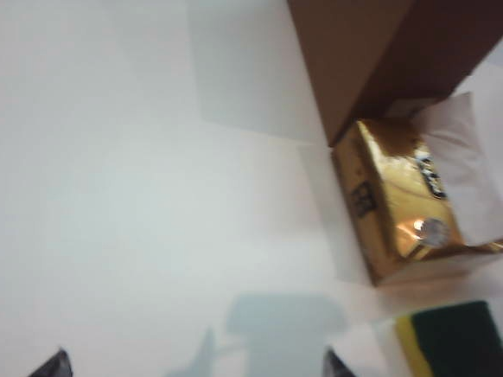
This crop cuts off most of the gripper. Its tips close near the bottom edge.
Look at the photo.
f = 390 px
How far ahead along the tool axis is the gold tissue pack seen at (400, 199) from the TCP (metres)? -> 0.207
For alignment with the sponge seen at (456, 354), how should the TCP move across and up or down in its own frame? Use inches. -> right 6.8, down 6.1
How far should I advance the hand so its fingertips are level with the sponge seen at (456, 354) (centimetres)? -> 13.8
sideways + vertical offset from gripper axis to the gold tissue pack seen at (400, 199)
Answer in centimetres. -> right 13.6, down 6.2
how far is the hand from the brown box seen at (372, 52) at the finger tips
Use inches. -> 11.0
